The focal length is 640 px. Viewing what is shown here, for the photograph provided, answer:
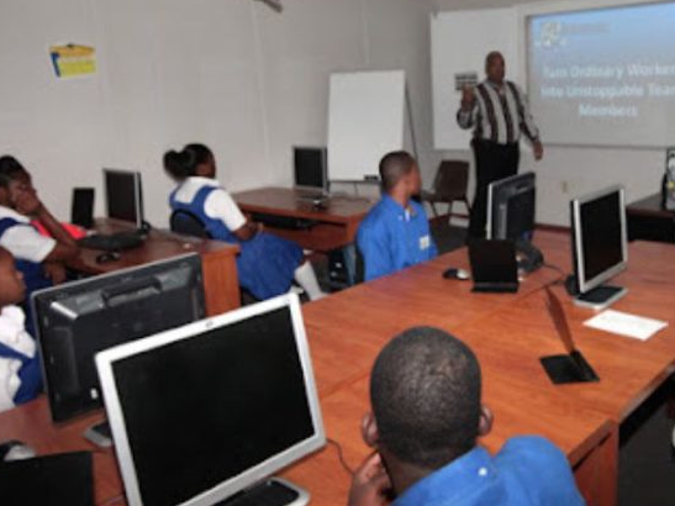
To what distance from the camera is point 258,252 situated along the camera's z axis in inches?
169

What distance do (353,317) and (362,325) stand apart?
9 cm

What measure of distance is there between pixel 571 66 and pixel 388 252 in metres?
4.06

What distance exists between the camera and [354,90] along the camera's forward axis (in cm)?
643

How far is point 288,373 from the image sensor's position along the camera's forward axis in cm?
150

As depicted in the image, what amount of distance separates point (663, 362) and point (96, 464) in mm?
1625

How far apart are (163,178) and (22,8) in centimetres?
155

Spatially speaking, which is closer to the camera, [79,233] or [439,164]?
[79,233]

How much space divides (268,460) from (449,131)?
6.14m

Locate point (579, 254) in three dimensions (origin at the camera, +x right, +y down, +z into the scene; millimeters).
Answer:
(915, 9, 2324)

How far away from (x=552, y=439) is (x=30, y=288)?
3.24 metres

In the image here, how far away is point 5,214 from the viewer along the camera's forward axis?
3.83 metres

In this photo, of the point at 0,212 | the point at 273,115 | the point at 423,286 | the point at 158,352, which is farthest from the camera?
the point at 273,115

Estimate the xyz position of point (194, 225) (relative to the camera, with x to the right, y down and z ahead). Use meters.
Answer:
(-0.88, -0.18, 4.22)

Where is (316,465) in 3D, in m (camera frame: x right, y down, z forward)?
(-0.04, 0.52, 1.60)

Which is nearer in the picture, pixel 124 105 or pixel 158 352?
pixel 158 352

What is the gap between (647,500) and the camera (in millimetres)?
2441

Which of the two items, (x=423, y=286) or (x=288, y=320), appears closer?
(x=288, y=320)

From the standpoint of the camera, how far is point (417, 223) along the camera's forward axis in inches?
133

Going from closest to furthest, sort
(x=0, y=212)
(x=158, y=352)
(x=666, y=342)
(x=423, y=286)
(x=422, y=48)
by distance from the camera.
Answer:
(x=158, y=352) < (x=666, y=342) < (x=423, y=286) < (x=0, y=212) < (x=422, y=48)

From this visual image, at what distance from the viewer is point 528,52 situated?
254 inches

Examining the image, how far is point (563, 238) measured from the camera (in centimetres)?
346

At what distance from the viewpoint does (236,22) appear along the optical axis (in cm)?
584
